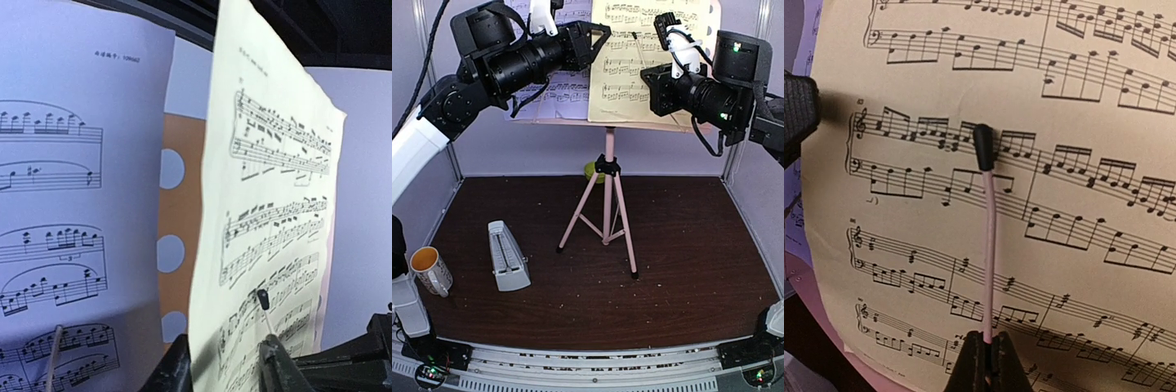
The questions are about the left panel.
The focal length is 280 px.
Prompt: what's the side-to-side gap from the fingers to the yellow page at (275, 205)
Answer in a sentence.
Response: It's 0.8 in right.

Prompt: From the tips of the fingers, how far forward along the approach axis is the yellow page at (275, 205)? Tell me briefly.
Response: 1.6 in in the pointing direction.

